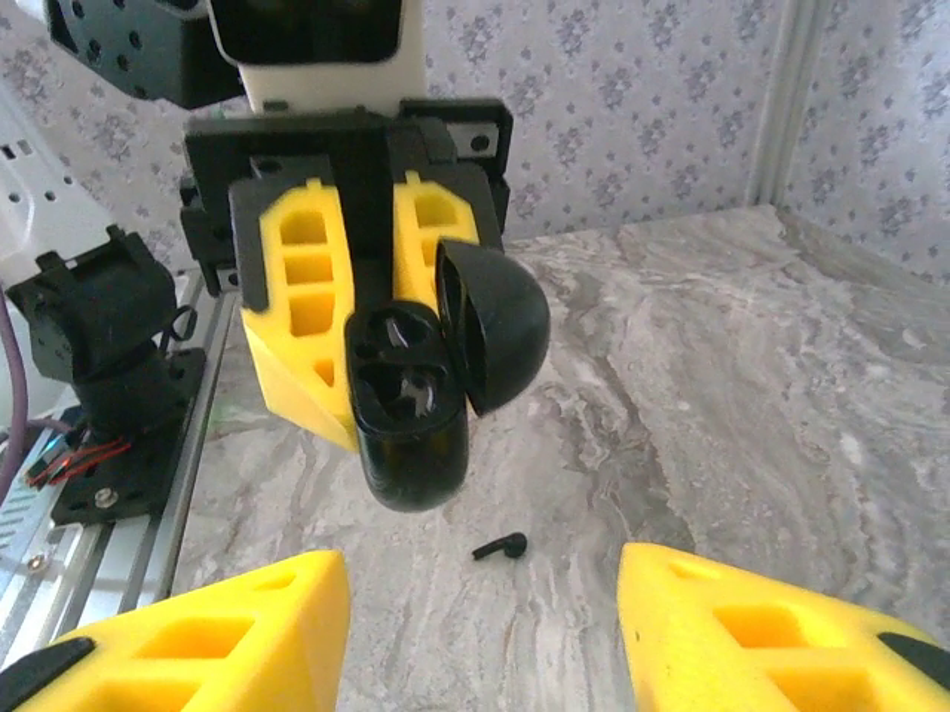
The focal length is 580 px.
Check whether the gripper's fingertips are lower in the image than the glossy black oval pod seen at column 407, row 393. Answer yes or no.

yes

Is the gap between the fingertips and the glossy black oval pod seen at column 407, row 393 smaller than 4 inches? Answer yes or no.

yes

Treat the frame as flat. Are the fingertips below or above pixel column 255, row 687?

above

